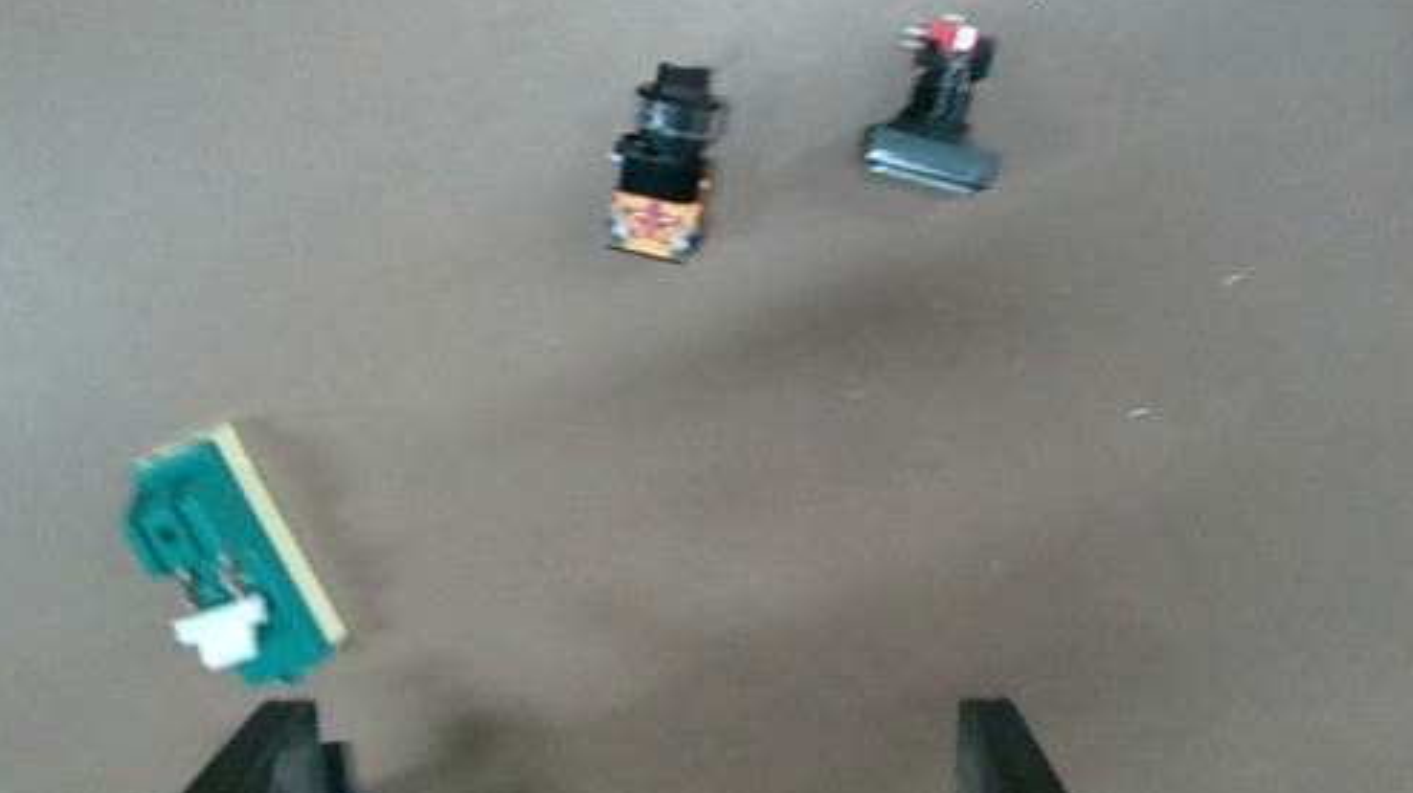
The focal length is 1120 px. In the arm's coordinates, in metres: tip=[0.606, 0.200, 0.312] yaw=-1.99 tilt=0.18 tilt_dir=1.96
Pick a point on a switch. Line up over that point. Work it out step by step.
Switch: at (234, 555)
Where the gripper would land: (771, 269)
Offset right in the image ≈ -0.240 m
Offset up in the image ≈ -0.128 m
Image right, in the arm's axes = (cos(yaw), sin(yaw)) = (cos(-1.99), sin(-1.99)) = (-0.407, -0.913)
Image up, in the arm's axes = (-sin(yaw), cos(yaw)) = (0.913, -0.407)
Move = offset right × image right + offset up × image up = -0.240 × (-0.407, -0.913) + (-0.128) × (0.913, -0.407) = (-0.019, 0.271) m
Goal = tip + move = (0.606, 0.200) + (-0.019, 0.271) = (0.587, 0.471) m
Distance to move = √((-0.019)² + 0.271²) = 0.272 m
Lined up before the move (within 0.02 m)? 0.272 ≥ 0.02, so no
